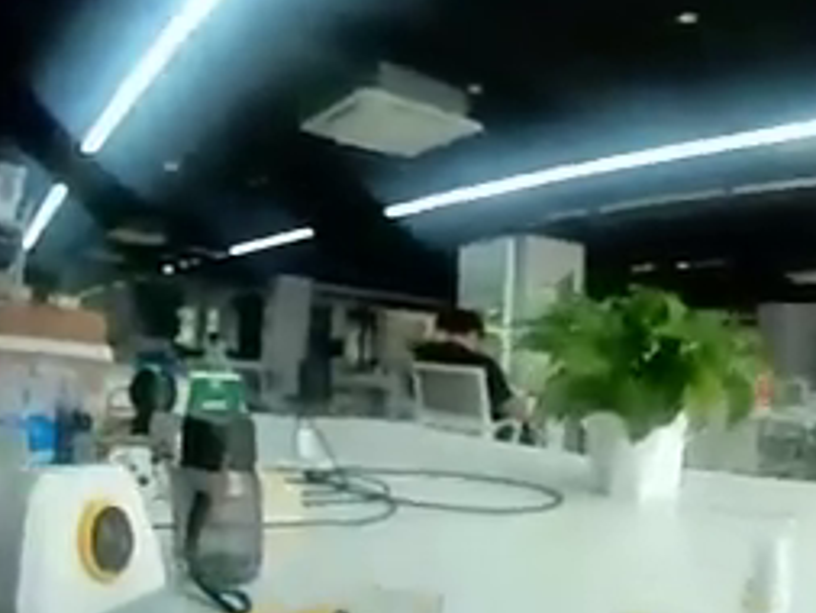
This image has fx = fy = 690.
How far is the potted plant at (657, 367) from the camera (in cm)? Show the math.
Physical size ≈ 25.4 cm
Endpoints: (582, 422), (726, 318)
Size in pixels = √((726 - 582)² + (422 - 318)²) = 178 px
Distance from the camera = focal length × physical size / size in pixels = 690 × 25.4 / 178 = 98.5 cm
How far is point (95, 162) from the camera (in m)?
5.088
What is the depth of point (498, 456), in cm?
138.1
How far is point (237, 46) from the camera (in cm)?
364.6
